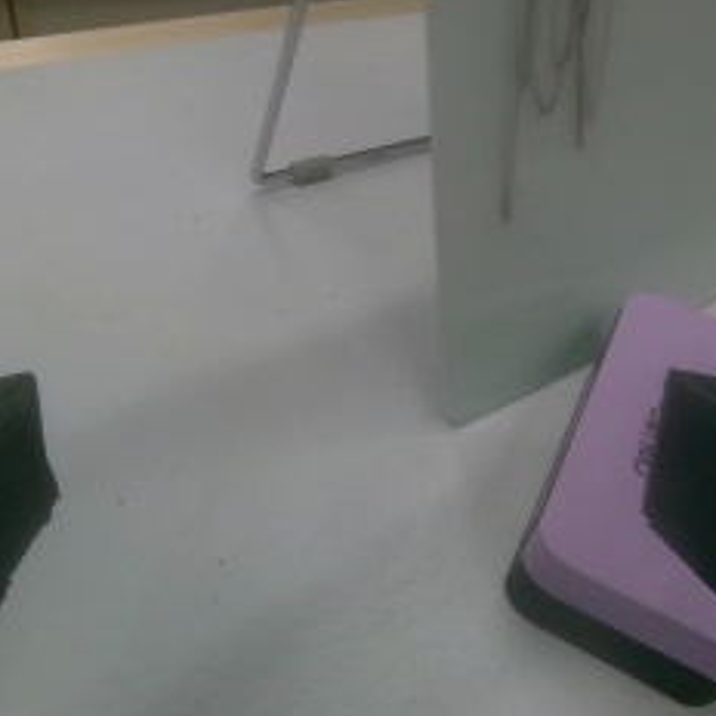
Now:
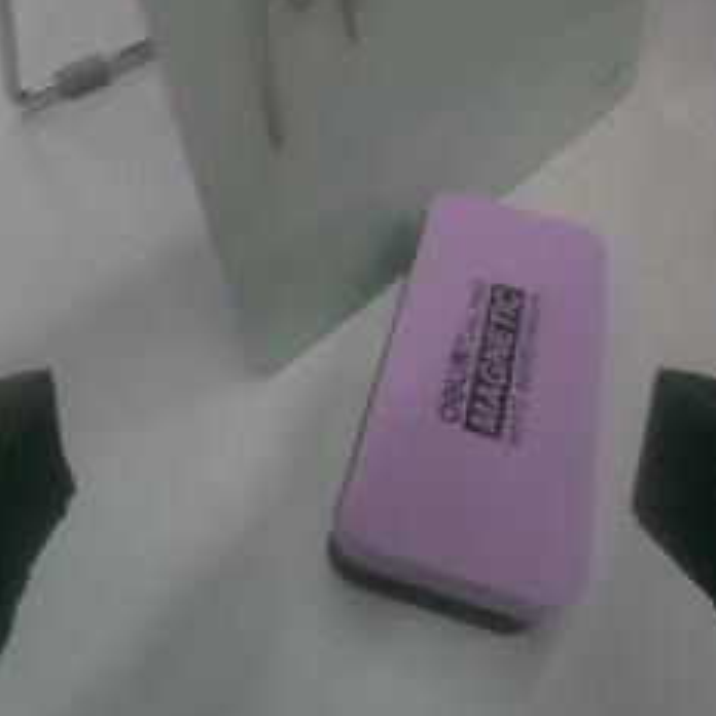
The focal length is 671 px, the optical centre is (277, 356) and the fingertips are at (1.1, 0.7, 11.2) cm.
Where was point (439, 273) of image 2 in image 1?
[634, 357]
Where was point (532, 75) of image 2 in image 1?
out of view
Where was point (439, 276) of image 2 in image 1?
[634, 359]
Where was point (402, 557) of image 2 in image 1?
[595, 579]
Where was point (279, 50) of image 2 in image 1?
[522, 143]
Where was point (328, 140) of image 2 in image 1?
[546, 226]
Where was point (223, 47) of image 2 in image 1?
[481, 129]
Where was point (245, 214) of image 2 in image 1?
[468, 272]
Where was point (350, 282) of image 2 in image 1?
[541, 358]
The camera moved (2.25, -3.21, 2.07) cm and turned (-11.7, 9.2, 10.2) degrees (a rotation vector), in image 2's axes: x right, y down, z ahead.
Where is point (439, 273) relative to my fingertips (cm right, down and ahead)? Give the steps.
Match in image 1: (634, 357)
Lens distortion: small
With the camera's turn undone = (634, 357) rotated by (11.7, -9.2, -10.2) degrees = (497, 171)
Disparity in y = 171 − 273 = -102 px
Pixels from centre = 171 − 356 = -185 px
Depth = (focal length × move down − pixels from centre × move ahead) ÷ disparity = (671 × (-3.21) − (-185) × 2.07) ÷ (-102) = (-2153.91 − (-382.95)) ÷ (-102) = -1770.96 ÷ (-102) = 17.4 cm
Right of the camera = (x − centre x) × depth ÷ focal length = (439 − 277) × 17.4 ÷ 671 = 4.2 cm
Down from the camera = (y − centre y) × depth ÷ focal length = (273 − 356) × 17.4 ÷ 671 = -2.2 cm
From the fingertips = (right, down, depth) − fingertips = (4.2, -2.2, 17.4) − (1.1, 0.7, 11.2) = (3.1, -2.9, 6.2) cm
Would the fingertips close on that exact spot? no
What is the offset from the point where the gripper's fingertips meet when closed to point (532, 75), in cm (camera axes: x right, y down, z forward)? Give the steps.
Match in image 1: out of view, so can't triangulate
Estimated depth ≈ 21.7 cm
Right of the camera = (x − centre x) × depth ÷ focal length = (532 − 277) × 21.7 ÷ 671 = 8.2 cm
Down from the camera = (y − centre y) × depth ÷ focal length = (75 − 356) × 21.7 ÷ 671 = -9.1 cm
From the fingertips = (right, down, depth) − fingertips = (8.2, -9.1, 21.7) − (1.1, 0.7, 11.2) = (7.1, -9.8, 10.5) cm
Would the fingertips close on that exact spot? no
